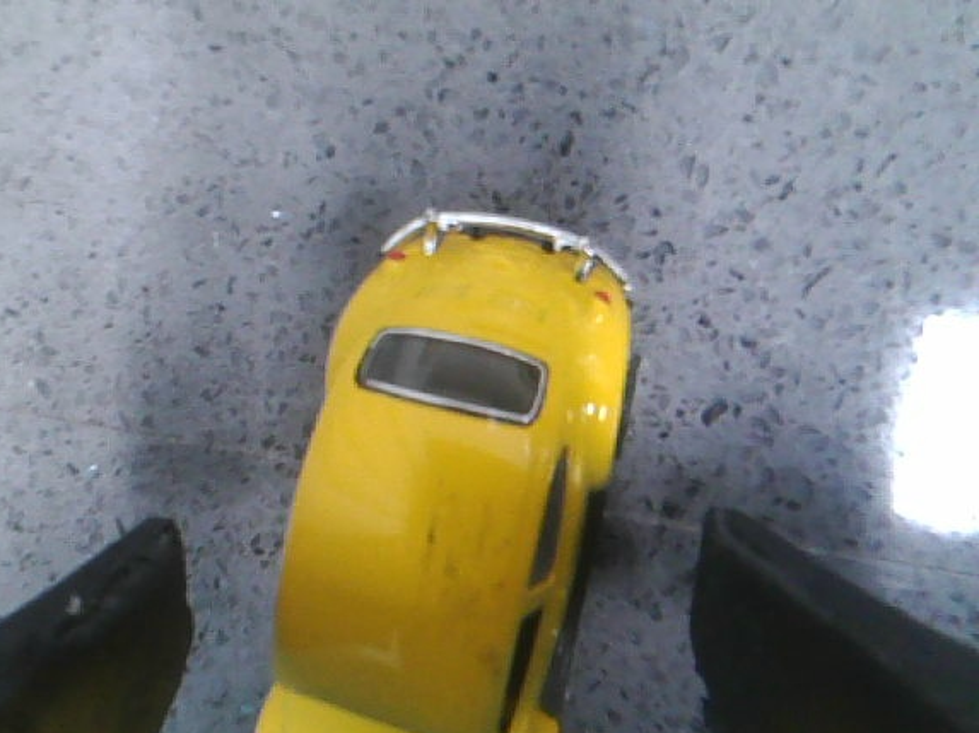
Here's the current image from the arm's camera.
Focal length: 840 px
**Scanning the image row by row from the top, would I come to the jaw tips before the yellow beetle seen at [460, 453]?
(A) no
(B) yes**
A

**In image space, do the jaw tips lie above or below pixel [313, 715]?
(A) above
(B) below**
A

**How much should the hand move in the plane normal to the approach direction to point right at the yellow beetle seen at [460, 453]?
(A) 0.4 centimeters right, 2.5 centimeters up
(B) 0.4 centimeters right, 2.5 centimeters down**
A

